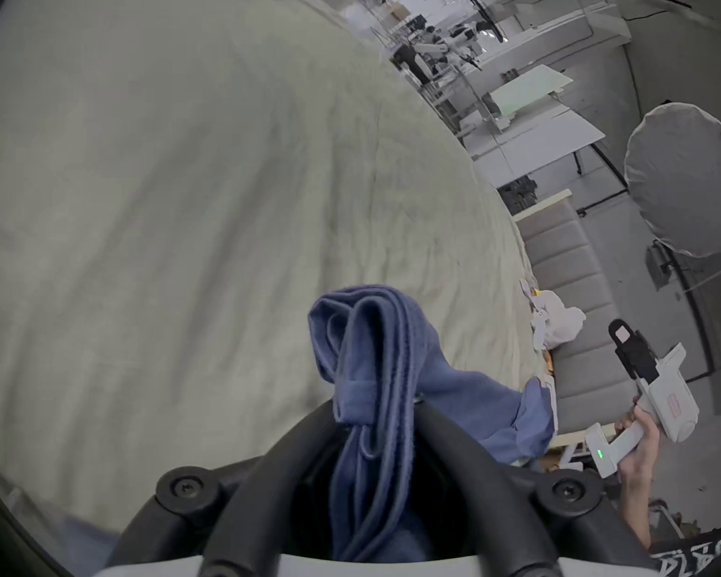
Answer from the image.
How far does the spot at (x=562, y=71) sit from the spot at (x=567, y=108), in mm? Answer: That's roughly 2963 mm.
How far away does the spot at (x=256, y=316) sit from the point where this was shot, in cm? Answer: Close to 15.3 cm.
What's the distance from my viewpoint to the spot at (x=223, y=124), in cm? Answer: Around 16.3 cm.
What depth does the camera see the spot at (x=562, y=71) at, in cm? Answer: I'd say 313.8 cm.
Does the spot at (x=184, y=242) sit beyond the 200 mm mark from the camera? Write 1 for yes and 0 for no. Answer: 0
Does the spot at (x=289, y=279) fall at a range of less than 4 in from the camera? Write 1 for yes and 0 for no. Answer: 0
